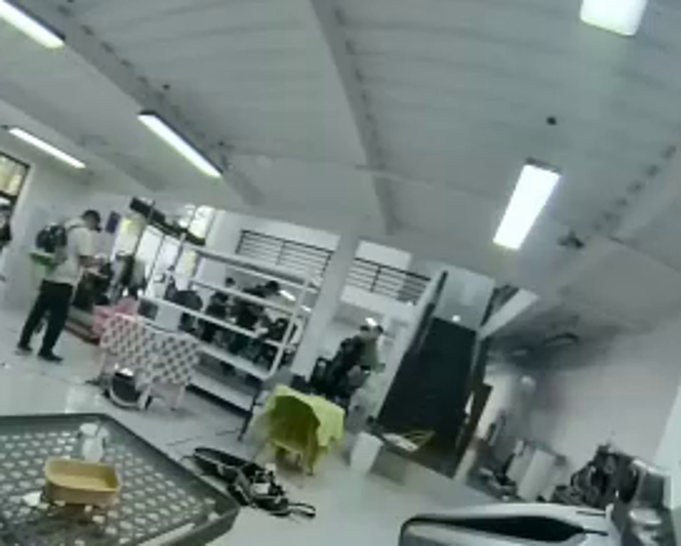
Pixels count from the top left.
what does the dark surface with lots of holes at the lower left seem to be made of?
it looks like it's made of dark plastic.

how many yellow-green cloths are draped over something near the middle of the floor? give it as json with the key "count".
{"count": 1}

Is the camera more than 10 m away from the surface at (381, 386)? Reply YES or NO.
NO

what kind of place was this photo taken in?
it looks like a big indoor workshop or lab with a pale floor and a white ceiling.

